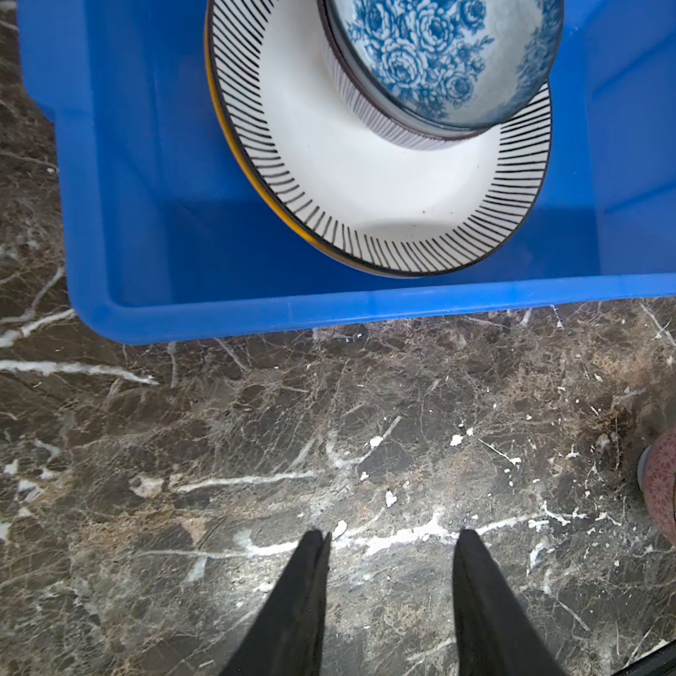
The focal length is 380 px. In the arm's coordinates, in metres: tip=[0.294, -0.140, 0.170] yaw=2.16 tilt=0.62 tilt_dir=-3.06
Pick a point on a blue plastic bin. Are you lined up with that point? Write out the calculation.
Blue plastic bin: at (186, 261)
Where the gripper would land if lowered vertically: (303, 439)
Gap right in the image ≈ -0.071 m
Gap up in the image ≈ 0.103 m
Image right, in the arm's axes = (cos(yaw), sin(yaw)) = (cos(2.16), sin(2.16)) = (-0.556, 0.831)
Image up, in the arm's axes = (-sin(yaw), cos(yaw)) = (-0.831, -0.556)
Move = gap right * image right + gap up * image up = -0.071 * (-0.556, 0.831) + 0.103 * (-0.831, -0.556) = (-0.046, -0.116) m
Target = tip + move = (0.294, -0.140) + (-0.046, -0.116) = (0.248, -0.256) m
Distance to move = sqrt((-0.046)^2 + (-0.116)^2) = 0.125 m
Lined up (within 0.02 m)? 0.125 >= 0.02, so no
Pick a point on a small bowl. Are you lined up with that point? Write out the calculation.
Small bowl: at (437, 69)
Where the gripper would land if lowered vertically: (303, 439)
Gap right in the image ≈ 0.062 m
Gap up in the image ≈ 0.201 m
Image right, in the arm's axes = (cos(yaw), sin(yaw)) = (cos(2.16), sin(2.16)) = (-0.556, 0.831)
Image up, in the arm's axes = (-sin(yaw), cos(yaw)) = (-0.831, -0.556)
Move = gap right * image right + gap up * image up = 0.062 * (-0.556, 0.831) + 0.201 * (-0.831, -0.556) = (-0.202, -0.060) m
Target = tip + move = (0.294, -0.140) + (-0.202, -0.060) = (0.092, -0.200) m
Distance to move = sqrt((-0.202)^2 + (-0.060)^2) = 0.211 m
Lined up (within 0.02 m)? 0.211 >= 0.02, so no
